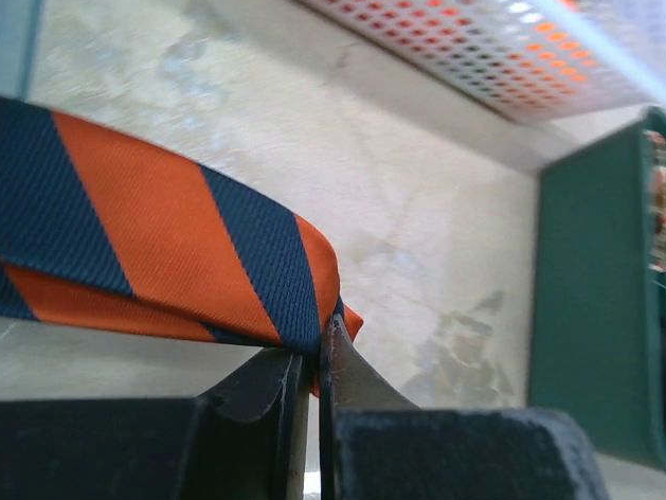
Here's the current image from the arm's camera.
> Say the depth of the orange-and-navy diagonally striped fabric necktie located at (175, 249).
4.0 in
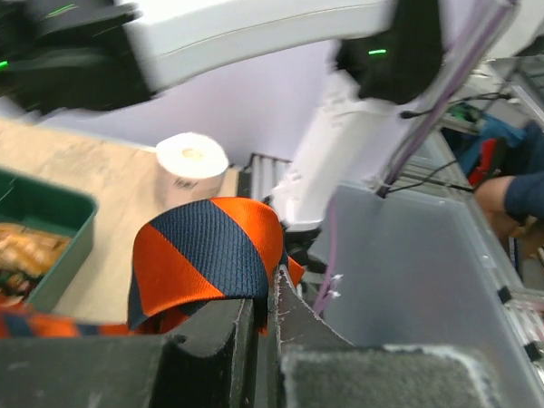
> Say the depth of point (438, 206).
33.3 in
